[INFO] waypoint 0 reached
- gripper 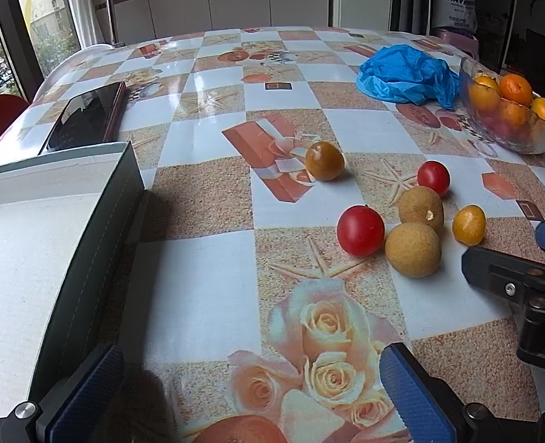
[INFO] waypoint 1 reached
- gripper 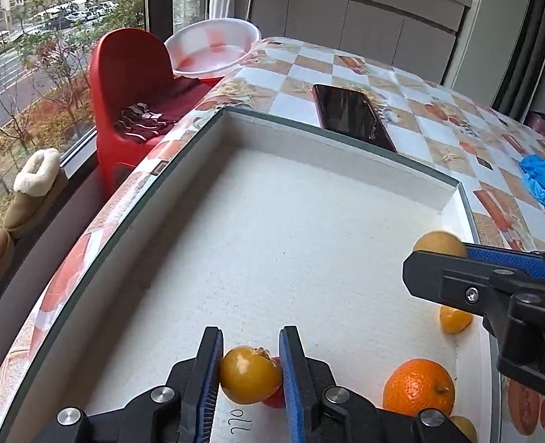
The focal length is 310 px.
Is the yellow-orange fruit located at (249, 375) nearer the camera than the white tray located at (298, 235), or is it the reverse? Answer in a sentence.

The yellow-orange fruit is in front.

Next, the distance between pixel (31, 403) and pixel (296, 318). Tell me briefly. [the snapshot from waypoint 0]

10.4cm or so.

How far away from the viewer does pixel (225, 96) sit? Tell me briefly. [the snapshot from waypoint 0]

Approximately 27.3cm.

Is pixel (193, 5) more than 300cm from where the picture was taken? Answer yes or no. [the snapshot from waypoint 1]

No.

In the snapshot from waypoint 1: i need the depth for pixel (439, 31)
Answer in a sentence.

I'd estimate 120.5cm.

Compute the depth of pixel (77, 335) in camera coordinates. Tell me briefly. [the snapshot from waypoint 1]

11.4cm, roughly.

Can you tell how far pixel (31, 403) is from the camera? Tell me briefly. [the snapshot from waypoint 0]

5.4cm, roughly.

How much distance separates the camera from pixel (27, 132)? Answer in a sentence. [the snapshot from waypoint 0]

I'd estimate 26.5cm.

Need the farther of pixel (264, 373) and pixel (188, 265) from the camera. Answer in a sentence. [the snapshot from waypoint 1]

My answer is pixel (188, 265).

